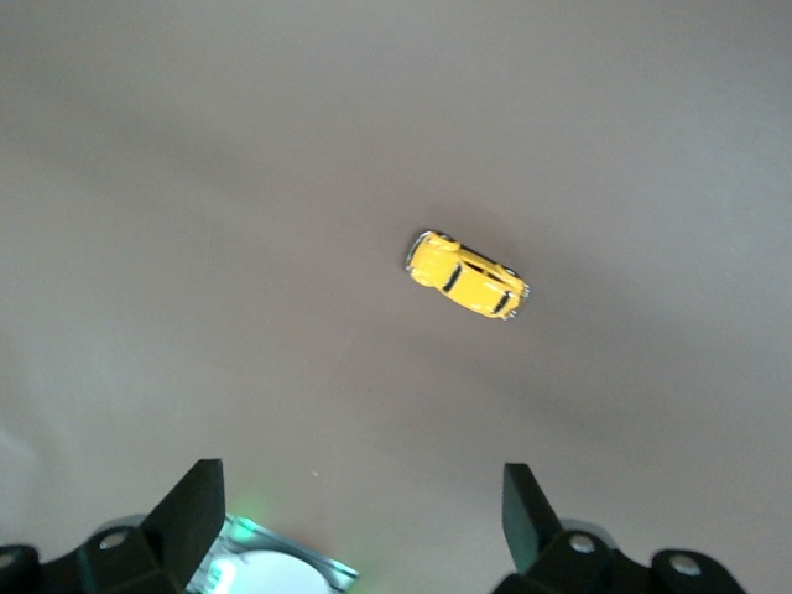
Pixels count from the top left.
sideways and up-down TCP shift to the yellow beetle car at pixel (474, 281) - 8 centimeters right; 5 centimeters up
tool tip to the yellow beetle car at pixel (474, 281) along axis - 25 centimeters
